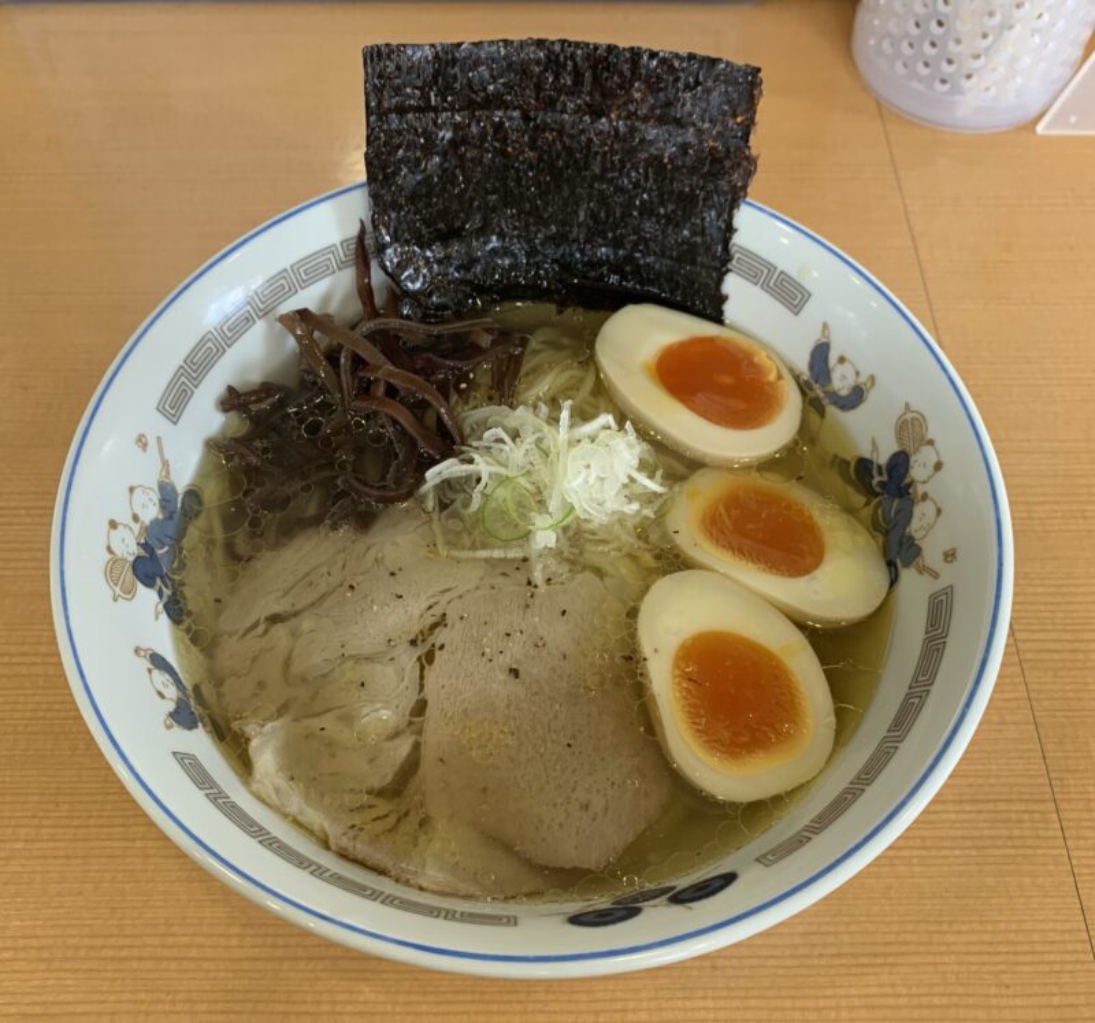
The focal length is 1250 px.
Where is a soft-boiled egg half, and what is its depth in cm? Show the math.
Pixel: (734, 688)
Endpoints: (668, 575), (789, 786)
Size in pixels = √((789 − 668)² + (786 − 575)²) = 243 px
Physical size ≈ 5.4 cm
Depth = focal length × physical size / size in pixels = 1250 × 5.4 / 243 = 27.8 cm
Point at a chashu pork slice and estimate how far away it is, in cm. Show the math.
Pixel: (541, 726)
Endpoints: (505, 586), (576, 866)
Size in pixels = √((576 − 505)² + (866 − 586)²) = 289 px
Physical size ≈ 6.5 cm
Depth = focal length × physical size / size in pixels = 1250 × 6.5 / 289 = 28.1 cm
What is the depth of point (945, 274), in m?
0.38
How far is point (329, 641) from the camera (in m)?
0.29
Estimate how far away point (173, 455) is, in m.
0.30
